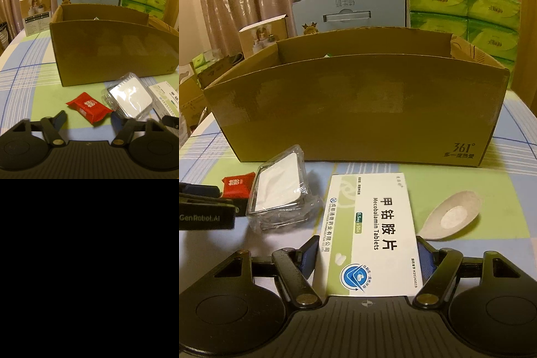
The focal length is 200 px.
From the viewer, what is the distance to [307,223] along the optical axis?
19.1 cm

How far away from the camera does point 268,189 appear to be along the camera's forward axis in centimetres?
17.9

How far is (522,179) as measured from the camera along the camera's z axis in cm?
20.2

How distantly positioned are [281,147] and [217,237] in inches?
5.26

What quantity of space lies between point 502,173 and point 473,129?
0.082 m

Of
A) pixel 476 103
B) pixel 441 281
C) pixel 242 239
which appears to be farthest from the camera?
pixel 242 239

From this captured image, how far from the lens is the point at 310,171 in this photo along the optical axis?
0.241 m

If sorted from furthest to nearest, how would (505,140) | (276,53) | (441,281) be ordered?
(276,53)
(505,140)
(441,281)

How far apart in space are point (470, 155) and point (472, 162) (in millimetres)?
14

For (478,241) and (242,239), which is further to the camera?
(242,239)

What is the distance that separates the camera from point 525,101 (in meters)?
0.579

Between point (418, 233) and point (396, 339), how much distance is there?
0.142 metres

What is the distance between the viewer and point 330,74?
0.541 ft

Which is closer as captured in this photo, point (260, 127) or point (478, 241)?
point (478, 241)

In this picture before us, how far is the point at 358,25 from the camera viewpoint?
0.382m

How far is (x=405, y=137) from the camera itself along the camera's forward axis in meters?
0.207

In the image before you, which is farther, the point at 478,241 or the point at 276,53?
the point at 276,53

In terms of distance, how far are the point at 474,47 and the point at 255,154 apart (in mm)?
319

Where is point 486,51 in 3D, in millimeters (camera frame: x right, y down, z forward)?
(290, -300, 334)

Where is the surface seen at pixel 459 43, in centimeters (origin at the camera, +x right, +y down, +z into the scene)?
(15.1, -21.0, 23.5)

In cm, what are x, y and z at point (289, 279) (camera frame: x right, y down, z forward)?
(-2.5, 3.6, 6.5)

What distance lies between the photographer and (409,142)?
209 millimetres

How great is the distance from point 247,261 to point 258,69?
1.048 feet
